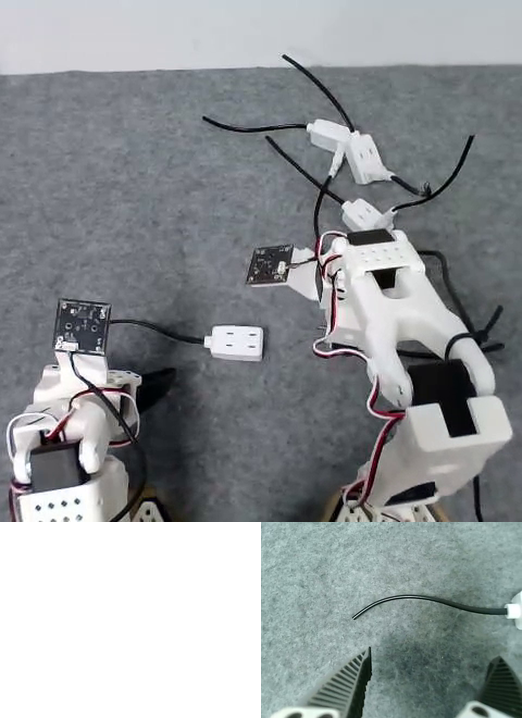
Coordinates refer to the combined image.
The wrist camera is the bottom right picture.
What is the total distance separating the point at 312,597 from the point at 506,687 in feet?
0.536

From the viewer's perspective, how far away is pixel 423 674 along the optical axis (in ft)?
0.465

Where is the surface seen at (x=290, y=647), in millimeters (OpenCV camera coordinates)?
(-89, 23, 163)

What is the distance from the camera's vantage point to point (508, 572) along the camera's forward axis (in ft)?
0.513

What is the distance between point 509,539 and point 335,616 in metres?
0.171

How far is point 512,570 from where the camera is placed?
6.15 inches

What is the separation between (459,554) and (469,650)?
0.086 m

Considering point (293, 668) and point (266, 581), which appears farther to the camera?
point (266, 581)

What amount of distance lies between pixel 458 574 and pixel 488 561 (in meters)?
0.029

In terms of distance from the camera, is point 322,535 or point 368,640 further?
point 322,535

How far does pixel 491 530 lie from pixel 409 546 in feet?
0.250

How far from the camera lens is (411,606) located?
159 mm

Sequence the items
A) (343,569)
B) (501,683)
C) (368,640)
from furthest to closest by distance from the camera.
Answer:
(343,569) > (368,640) > (501,683)

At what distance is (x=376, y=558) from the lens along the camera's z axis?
17.6 centimetres

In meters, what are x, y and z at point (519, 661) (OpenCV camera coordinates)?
(0.096, 0.031, 0.137)

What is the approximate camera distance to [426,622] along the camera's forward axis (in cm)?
15.3

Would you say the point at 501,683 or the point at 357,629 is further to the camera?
the point at 357,629

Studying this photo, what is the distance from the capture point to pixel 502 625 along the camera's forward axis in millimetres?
145

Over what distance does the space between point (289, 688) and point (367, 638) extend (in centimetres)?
7.6

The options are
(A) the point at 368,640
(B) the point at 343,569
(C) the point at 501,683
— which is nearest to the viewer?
(C) the point at 501,683

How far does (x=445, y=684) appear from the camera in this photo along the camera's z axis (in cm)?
13.8

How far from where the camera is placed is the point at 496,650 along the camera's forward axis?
14.0 centimetres

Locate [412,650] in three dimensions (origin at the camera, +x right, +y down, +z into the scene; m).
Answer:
(0.018, 0.024, 0.148)
